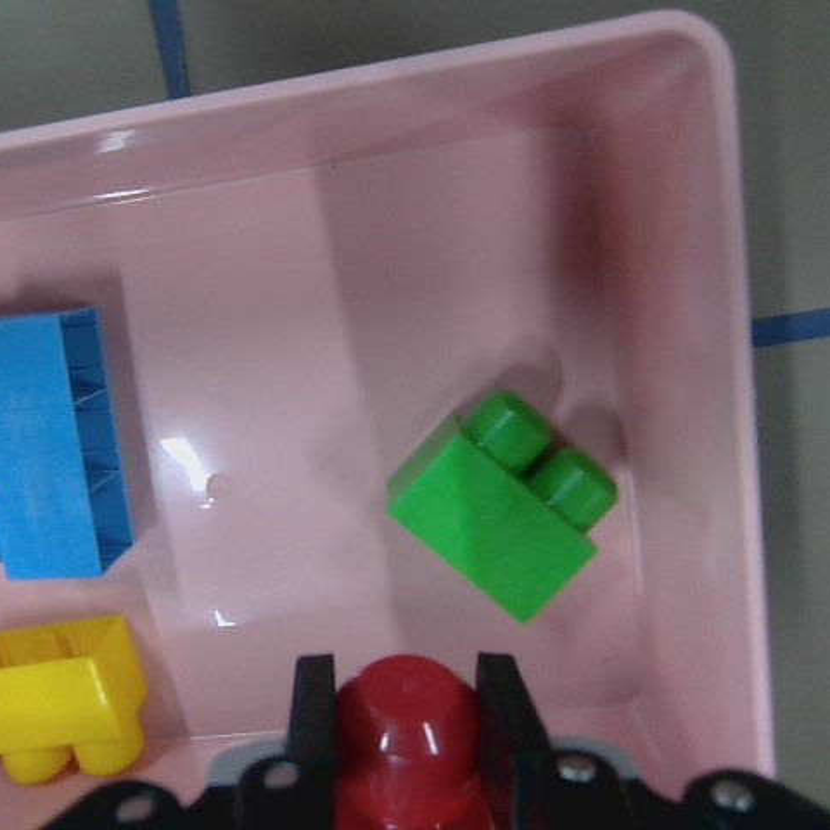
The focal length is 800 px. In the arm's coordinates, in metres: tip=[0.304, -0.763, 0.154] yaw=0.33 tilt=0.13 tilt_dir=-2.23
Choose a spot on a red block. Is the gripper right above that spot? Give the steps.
Red block: at (410, 746)
Where the gripper would land: (407, 710)
Error right in the image ≈ 0.002 m
Error up in the image ≈ 0.008 m, ignoring height (the point only appears below the landing spot because of the viewpoint)
Image right, in the arm's axes = (cos(yaw), sin(yaw)) = (cos(0.33), sin(0.33)) = (0.946, 0.324)
Image up, in the arm's axes = (-sin(yaw), cos(yaw)) = (-0.324, 0.946)
Move = error right × image right + error up × image up = 0.002 × (0.946, 0.324) + 0.008 × (-0.324, 0.946) = (-0.001, 0.008) m
Target = tip + move = (0.304, -0.763) + (-0.001, 0.008) = (0.303, -0.755) m
Distance to move = √((-0.001)² + 0.008²) = 0.008 m
Lined up (within 0.02 m)? 0.008 < 0.02, so yes
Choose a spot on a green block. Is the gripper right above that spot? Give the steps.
Green block: at (498, 509)
Where the gripper would land: (407, 710)
Error right in the image ≈ 0.026 m
Error up in the image ≈ 0.009 m
Image right, in the arm's axes = (cos(yaw), sin(yaw)) = (cos(0.33), sin(0.33)) = (0.946, 0.324)
Image up, in the arm's axes = (-sin(yaw), cos(yaw)) = (-0.324, 0.946)
Move = error right × image right + error up × image up = 0.026 × (0.946, 0.324) + 0.009 × (-0.324, 0.946) = (0.022, 0.017) m
Target = tip + move = (0.304, -0.763) + (0.022, 0.017) = (0.326, -0.746) m
Distance to move = √(0.022² + 0.017²) = 0.028 m
Lined up (within 0.02 m)? 0.028 ≥ 0.02, so no
